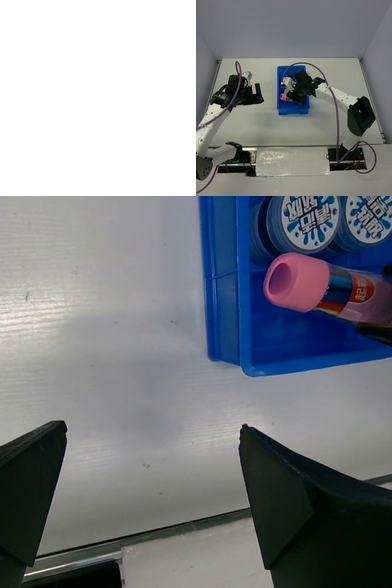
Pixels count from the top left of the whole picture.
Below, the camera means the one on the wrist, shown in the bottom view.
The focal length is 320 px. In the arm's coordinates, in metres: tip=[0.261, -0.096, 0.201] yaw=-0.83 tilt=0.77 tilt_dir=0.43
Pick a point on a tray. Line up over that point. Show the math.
Tray: at (294, 339)
Spot straight below the gripper: (105, 382)
Gap right in the image: about 0.218 m
Gap up in the image: about 0.046 m
Image right, in the arm's axes = (cos(yaw), sin(yaw)) = (cos(-0.83), sin(-0.83)) = (0.675, -0.738)
Image up, in the arm's axes = (-sin(yaw), cos(yaw)) = (0.738, 0.675)
Move = gap right * image right + gap up * image up = 0.218 * (0.675, -0.738) + 0.046 * (0.738, 0.675) = (0.181, -0.130) m
Target = tip + move = (0.261, -0.096) + (0.181, -0.130) = (0.442, -0.226) m
Distance to move = sqrt(0.181^2 + (-0.130)^2) = 0.223 m
Lined up before moving (within 0.02 m)? 0.223 >= 0.02, so no
